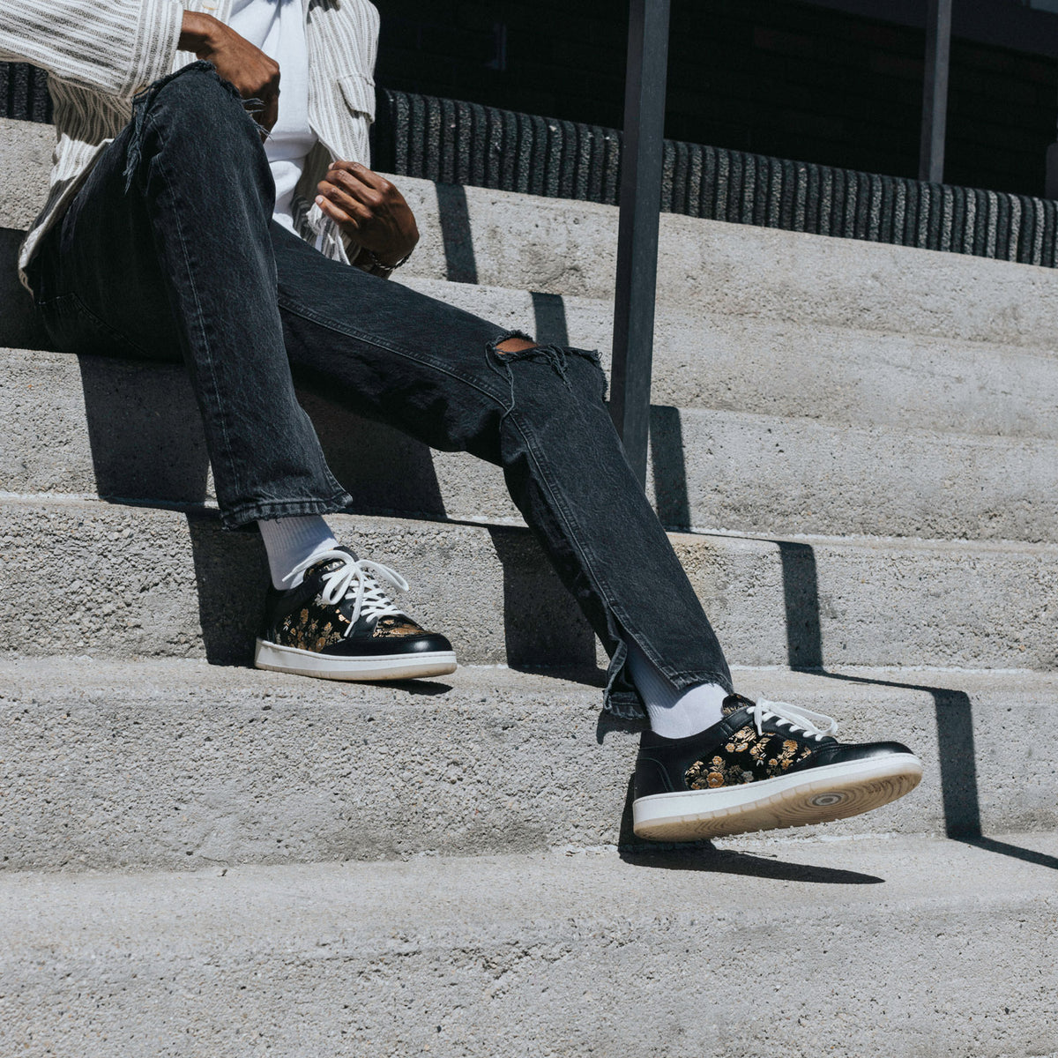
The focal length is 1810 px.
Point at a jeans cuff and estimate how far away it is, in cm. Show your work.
Position in the image: (282, 509)
Opposite edges: (220, 517), (351, 499)
Size in pixels = sqrt((351 - 220)^2 + (517 - 499)^2) = 132 px
True size: about 13.9 cm
Depth = focal length * true size / size in pixels = 1810 * 13.9 / 132 = 190.6 cm
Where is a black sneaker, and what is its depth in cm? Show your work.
Position in the image: (762, 774)
Opposite edges: (635, 785), (920, 762)
Size in pixels = sqrt((920 - 635)^2 + (785 - 762)^2) = 286 px
True size: about 29.5 cm
Depth = focal length * true size / size in pixels = 1810 * 29.5 / 286 = 186.7 cm
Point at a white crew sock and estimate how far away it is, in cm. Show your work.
Position in the image: (673, 699)
Opposite edges: (628, 663), (711, 725)
Size in pixels = sqrt((711 - 628)^2 + (725 - 663)^2) = 104 px
True size: about 10.9 cm
Depth = focal length * true size / size in pixels = 1810 * 10.9 / 104 = 189.7 cm
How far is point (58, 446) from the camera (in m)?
2.093
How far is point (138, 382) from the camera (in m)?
2.131
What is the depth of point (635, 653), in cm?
192.4
